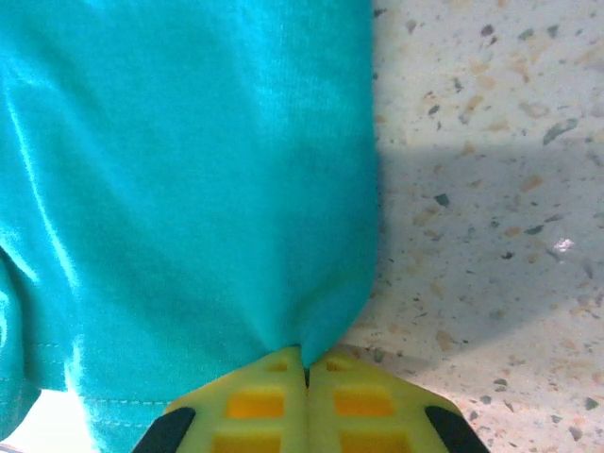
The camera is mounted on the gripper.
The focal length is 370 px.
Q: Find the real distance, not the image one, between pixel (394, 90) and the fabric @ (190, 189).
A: ~4.9 cm
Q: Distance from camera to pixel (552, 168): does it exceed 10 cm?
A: no
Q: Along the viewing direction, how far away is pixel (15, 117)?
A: ~8.9 cm
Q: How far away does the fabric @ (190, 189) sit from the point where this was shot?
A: ~8.5 cm
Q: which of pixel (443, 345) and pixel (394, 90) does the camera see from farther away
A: pixel (443, 345)
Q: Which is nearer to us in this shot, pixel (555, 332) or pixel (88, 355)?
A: pixel (555, 332)
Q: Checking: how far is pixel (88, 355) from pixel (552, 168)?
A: ~12.8 cm
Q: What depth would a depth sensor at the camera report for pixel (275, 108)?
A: ~7.1 cm
